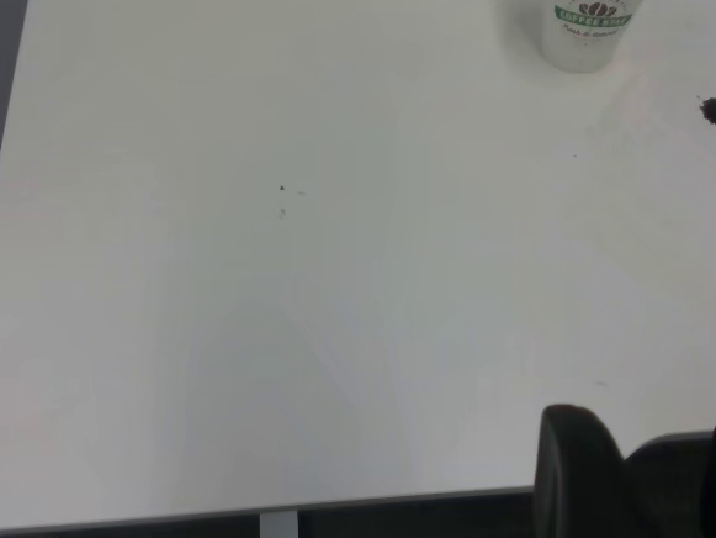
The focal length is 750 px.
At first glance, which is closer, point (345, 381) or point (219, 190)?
point (345, 381)

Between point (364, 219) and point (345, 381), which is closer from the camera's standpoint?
point (345, 381)

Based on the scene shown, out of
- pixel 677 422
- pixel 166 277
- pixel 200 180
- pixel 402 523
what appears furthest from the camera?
pixel 402 523

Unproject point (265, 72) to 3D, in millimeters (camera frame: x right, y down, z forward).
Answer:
(-75, -160, 622)

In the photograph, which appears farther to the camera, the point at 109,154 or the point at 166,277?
the point at 109,154

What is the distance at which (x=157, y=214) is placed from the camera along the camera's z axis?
1.832 feet

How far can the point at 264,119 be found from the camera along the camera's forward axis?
0.599m

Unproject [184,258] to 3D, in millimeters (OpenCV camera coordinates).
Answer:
(-124, -7, 540)

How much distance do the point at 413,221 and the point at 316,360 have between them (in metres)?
0.128

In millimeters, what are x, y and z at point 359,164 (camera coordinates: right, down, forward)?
(1, -79, 576)

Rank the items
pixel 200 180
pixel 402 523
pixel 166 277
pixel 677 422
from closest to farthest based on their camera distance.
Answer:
1. pixel 677 422
2. pixel 166 277
3. pixel 200 180
4. pixel 402 523

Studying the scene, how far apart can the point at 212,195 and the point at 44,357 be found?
0.162 metres

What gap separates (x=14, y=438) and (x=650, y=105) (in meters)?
0.516

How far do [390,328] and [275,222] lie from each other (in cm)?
11.9

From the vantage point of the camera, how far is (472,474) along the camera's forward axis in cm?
46.1

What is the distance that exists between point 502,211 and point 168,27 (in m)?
0.325

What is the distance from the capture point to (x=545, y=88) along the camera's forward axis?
607mm

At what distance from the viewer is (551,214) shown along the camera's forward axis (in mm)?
550

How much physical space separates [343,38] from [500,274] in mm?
251

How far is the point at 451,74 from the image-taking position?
616 millimetres

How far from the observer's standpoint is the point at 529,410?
0.479 metres

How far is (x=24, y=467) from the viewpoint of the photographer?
47.1cm

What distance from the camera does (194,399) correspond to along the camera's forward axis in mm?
489
